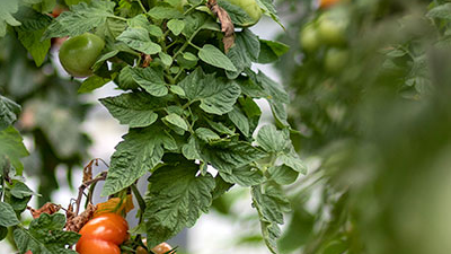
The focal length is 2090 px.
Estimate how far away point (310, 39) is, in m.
2.878
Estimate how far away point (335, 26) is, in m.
2.813
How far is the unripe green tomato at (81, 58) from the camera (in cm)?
216.0
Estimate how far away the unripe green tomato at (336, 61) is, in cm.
274.4
